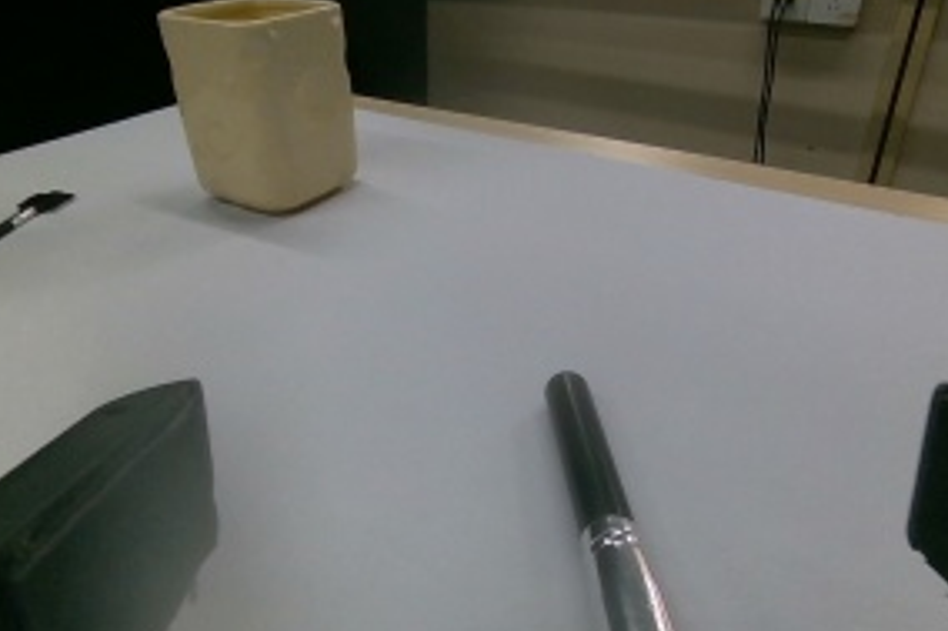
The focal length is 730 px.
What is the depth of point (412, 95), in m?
1.405
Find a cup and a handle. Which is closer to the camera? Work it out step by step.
Cup: pixel (255, 48), depth ≈ 37.8 cm
Handle: pixel (595, 482), depth ≈ 22.0 cm
Depths: 22.0 < 37.8
Closer: handle
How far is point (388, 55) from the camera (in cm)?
131.1
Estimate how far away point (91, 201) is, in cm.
46.1
